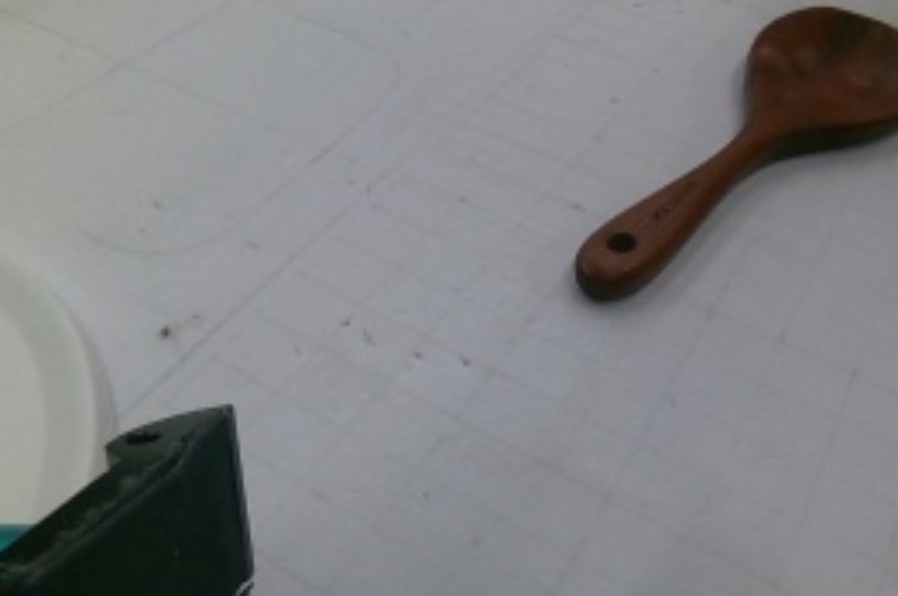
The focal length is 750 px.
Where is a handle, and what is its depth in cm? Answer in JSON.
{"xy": [625, 251], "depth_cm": 24.3}
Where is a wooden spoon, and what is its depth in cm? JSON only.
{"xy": [838, 70], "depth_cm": 30.7}
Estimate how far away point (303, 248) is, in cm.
24.4
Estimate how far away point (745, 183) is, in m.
0.281
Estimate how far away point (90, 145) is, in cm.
26.5
